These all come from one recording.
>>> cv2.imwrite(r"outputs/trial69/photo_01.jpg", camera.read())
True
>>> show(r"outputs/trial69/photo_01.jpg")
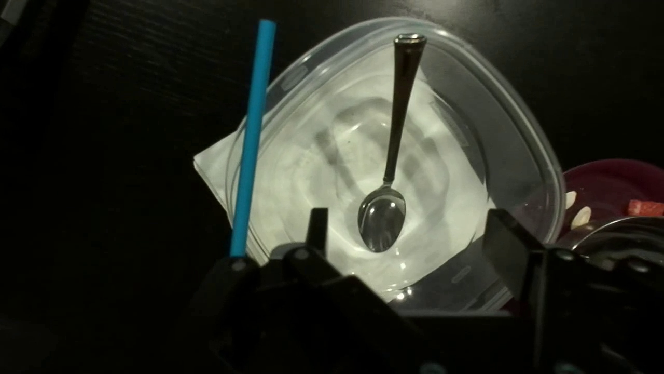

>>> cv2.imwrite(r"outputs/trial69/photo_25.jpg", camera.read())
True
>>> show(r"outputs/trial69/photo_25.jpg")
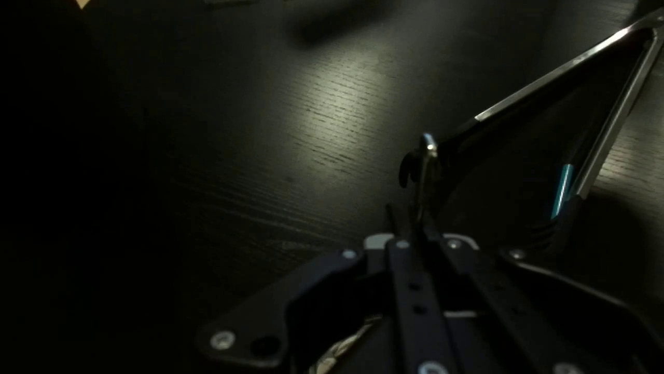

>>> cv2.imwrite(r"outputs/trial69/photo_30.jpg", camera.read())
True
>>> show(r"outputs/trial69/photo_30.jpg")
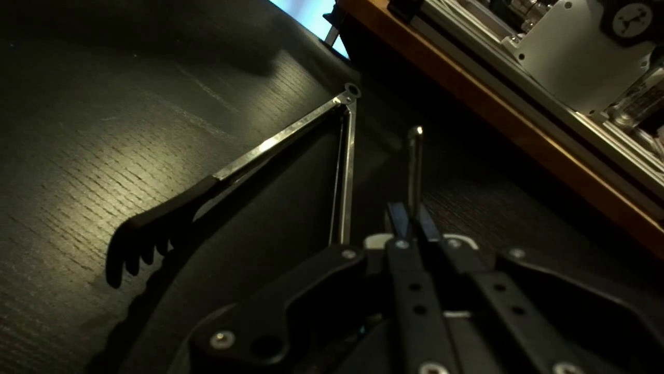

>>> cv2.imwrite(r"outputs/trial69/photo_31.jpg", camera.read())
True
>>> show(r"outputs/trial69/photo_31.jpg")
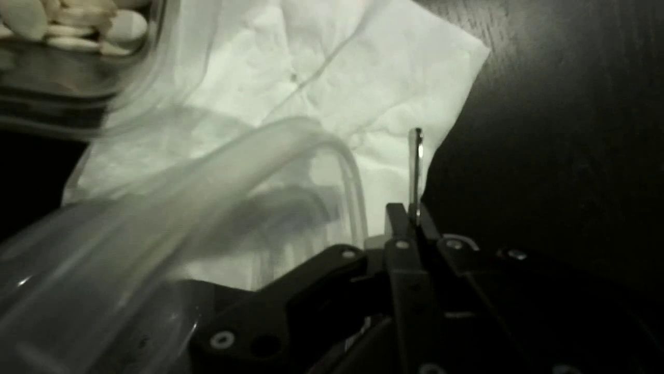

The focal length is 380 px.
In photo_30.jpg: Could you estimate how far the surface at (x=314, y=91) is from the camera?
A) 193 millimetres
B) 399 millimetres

B) 399 millimetres

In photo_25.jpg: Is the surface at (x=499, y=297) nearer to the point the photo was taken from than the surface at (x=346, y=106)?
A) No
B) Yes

B) Yes

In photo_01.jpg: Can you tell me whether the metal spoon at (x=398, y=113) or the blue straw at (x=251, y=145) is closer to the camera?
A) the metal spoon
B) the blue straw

B) the blue straw

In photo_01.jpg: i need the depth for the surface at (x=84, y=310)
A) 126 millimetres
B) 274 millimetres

B) 274 millimetres

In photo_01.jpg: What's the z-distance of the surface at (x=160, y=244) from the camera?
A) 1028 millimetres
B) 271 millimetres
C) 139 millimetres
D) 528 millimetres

B) 271 millimetres

